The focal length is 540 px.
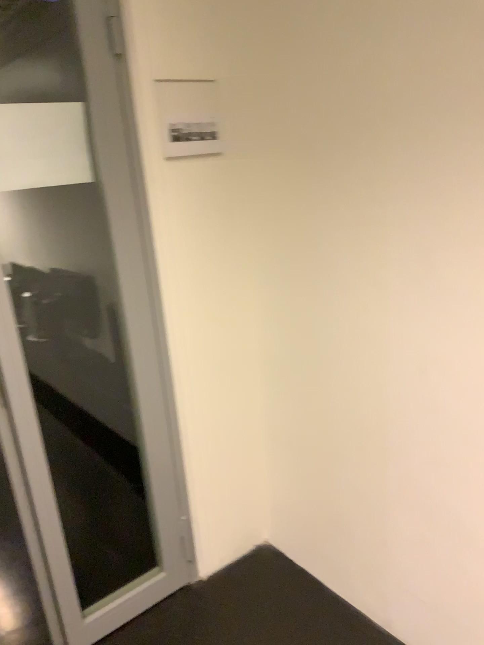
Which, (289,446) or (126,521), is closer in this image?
(289,446)

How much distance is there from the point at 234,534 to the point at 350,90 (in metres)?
1.60

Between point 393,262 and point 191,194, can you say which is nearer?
point 393,262

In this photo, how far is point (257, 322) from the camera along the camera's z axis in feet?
6.00

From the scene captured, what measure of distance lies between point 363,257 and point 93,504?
1795 millimetres

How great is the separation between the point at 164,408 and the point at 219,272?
0.49m

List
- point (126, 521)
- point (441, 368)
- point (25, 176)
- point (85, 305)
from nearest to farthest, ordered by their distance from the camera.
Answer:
point (441, 368), point (25, 176), point (126, 521), point (85, 305)

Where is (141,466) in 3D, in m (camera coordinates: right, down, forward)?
(-0.34, 0.51, 1.83)

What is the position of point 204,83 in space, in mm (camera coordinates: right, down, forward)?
(-109, -690, 1601)

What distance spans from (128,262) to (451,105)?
3.14 feet

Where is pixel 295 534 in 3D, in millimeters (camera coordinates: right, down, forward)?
(198, 802, 1975)

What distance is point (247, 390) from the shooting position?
1.90 meters

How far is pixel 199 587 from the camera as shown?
196 centimetres

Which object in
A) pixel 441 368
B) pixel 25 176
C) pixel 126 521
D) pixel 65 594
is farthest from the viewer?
pixel 126 521

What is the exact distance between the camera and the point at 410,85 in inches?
47.2

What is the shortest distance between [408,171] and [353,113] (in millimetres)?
211

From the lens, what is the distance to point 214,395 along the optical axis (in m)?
1.91

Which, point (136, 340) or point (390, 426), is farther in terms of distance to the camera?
point (136, 340)

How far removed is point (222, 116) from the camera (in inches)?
65.1

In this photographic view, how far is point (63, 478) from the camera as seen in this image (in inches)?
107

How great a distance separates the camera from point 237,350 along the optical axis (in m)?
1.86

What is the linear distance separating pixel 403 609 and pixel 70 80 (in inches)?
97.9

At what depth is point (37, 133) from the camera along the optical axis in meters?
1.43
